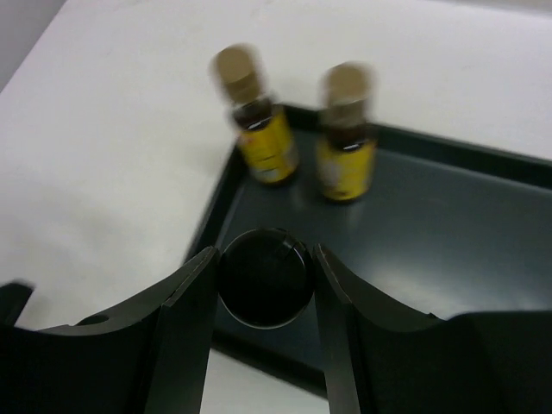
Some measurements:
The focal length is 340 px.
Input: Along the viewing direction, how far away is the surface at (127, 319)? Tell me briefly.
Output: The distance from the camera to the surface at (127, 319) is 2.9 in.
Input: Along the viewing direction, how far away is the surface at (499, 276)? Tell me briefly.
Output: The distance from the camera to the surface at (499, 276) is 11.2 in.
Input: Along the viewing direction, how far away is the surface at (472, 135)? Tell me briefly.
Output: The distance from the camera to the surface at (472, 135) is 12.8 in.
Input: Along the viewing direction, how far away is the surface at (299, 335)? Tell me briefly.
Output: The distance from the camera to the surface at (299, 335) is 11.6 in.
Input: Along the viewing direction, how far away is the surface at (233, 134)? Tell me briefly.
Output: The distance from the camera to the surface at (233, 134) is 14.6 in.
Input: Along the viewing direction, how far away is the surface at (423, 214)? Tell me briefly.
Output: The distance from the camera to the surface at (423, 214) is 12.2 in.
